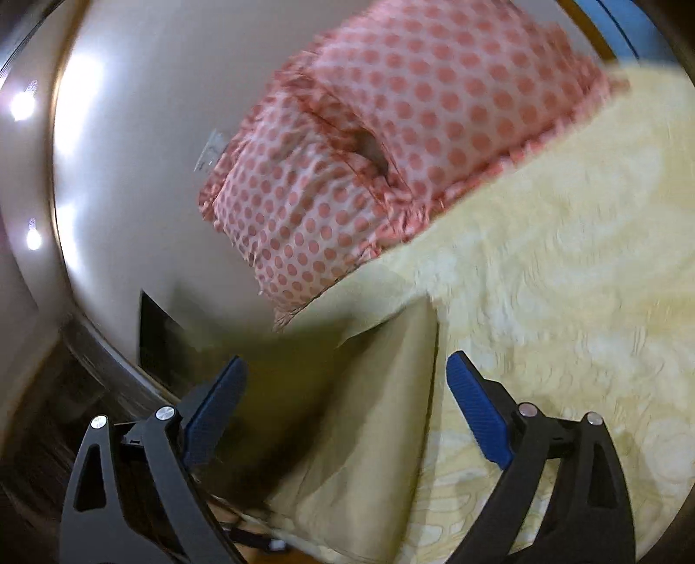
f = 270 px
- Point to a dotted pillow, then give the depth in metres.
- (391, 129), 0.385 m
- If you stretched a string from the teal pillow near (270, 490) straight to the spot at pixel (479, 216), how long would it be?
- teal pillow not found
